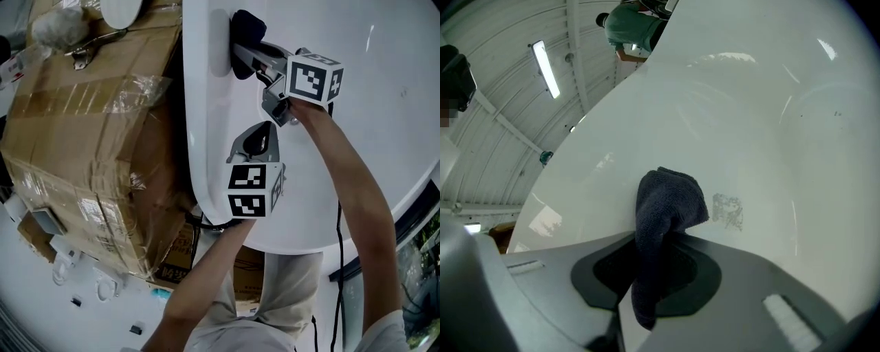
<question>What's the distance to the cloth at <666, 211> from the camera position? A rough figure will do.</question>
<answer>8 cm</answer>
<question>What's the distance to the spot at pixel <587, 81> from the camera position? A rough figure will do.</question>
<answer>239 cm</answer>
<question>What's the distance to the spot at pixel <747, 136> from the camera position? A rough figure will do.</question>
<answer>22 cm</answer>
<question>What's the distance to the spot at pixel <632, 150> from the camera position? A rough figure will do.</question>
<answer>15 cm</answer>
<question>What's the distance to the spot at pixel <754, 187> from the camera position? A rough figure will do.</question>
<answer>17 cm</answer>
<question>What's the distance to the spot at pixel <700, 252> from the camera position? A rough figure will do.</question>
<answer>6 cm</answer>
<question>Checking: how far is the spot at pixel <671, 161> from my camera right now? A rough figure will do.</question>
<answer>16 cm</answer>
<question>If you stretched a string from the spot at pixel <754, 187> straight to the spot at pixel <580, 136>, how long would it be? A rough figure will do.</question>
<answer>29 cm</answer>
